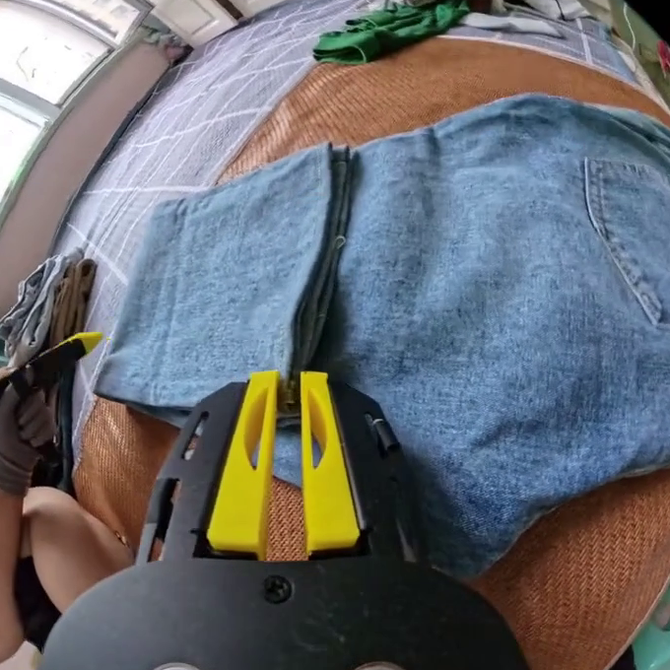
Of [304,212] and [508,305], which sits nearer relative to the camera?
[508,305]

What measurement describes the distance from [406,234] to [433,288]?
0.048 m

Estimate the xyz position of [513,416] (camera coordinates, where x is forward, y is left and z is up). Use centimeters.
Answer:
(13.1, -9.9, -4.0)

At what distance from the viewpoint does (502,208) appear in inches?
7.01

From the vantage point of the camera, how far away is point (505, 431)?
5.17 inches

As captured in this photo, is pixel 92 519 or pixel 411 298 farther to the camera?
pixel 92 519

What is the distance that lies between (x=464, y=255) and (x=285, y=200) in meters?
0.172

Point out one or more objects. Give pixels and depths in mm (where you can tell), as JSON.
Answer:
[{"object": "brown mat", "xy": [610, 549]}, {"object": "blue jeans", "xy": [511, 292], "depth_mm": 158}]

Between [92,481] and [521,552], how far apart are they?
0.555 m

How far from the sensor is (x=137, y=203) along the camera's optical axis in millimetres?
533

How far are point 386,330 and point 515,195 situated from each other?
14.7 cm

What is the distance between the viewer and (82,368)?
397 millimetres

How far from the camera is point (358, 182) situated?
240mm

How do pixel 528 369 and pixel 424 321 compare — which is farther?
pixel 424 321

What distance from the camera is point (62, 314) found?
1.422 feet

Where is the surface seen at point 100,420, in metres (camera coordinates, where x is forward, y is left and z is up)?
(0.321, 0.367, -0.122)

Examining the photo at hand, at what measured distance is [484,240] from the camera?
0.177m

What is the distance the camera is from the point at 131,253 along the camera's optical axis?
43.8 centimetres
